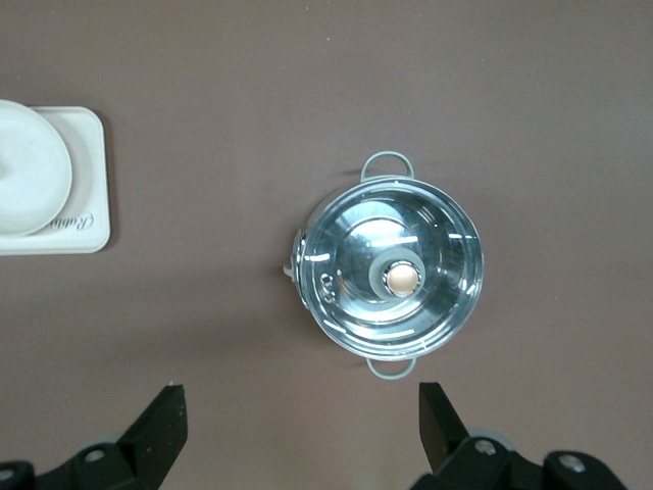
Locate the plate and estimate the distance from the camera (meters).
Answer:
(31,179), 0.597 meters

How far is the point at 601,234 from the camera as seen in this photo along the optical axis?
0.662 m

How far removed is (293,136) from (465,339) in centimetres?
44.2

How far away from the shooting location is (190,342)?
645 millimetres

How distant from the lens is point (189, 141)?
61.0 cm

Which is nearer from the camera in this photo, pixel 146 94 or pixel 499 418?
pixel 146 94

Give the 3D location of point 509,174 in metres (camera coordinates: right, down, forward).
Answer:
(0.295, -0.119, 0.643)

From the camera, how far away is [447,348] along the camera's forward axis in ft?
2.198

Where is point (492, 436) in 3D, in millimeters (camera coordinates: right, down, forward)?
(288, 335, 690)

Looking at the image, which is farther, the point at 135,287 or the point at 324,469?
the point at 324,469

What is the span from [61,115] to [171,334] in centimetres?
37.4

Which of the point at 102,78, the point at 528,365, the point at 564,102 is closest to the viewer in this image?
the point at 102,78

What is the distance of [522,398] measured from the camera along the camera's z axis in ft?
2.255

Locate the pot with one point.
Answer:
[393,267]

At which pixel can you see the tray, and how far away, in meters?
[90, 218], 0.608 meters

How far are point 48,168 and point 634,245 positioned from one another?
0.959 metres

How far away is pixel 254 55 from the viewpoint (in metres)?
0.601

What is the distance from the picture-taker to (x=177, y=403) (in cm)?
13.9

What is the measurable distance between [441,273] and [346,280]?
0.141 m

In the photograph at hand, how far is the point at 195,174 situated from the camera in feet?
2.021
